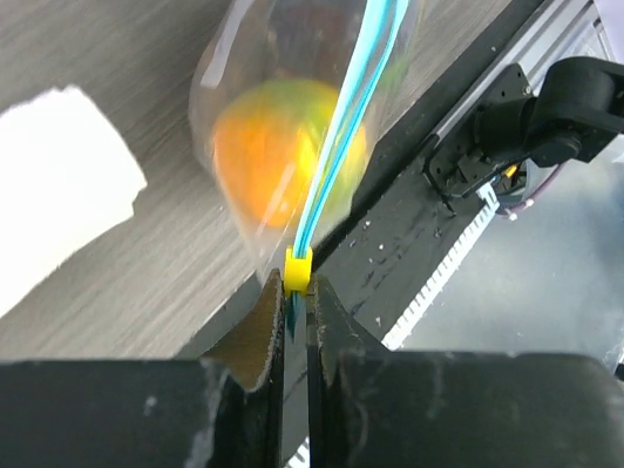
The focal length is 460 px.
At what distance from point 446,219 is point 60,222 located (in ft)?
1.22

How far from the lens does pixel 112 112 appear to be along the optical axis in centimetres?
31.5

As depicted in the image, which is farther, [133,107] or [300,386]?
[300,386]

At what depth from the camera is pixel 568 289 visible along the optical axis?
2.055ft

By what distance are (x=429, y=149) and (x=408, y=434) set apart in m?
0.47

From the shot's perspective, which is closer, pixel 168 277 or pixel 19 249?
pixel 19 249

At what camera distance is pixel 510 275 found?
0.56 metres

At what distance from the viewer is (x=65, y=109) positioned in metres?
0.25

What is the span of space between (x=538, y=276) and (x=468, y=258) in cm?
13.8

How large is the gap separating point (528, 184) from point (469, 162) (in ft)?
0.41

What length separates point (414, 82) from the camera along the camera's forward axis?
46.5cm

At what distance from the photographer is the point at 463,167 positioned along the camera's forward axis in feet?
1.60

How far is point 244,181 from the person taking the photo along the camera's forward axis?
0.609 feet

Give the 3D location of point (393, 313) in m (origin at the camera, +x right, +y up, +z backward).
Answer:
(0.081, -0.079, -0.460)

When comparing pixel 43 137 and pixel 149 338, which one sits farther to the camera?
pixel 149 338

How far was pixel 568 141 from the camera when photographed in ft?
1.30

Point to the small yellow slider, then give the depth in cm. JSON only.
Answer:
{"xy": [299, 271], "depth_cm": 13.6}

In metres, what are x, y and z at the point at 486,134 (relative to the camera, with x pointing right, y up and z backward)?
(0.184, 0.105, -0.482)
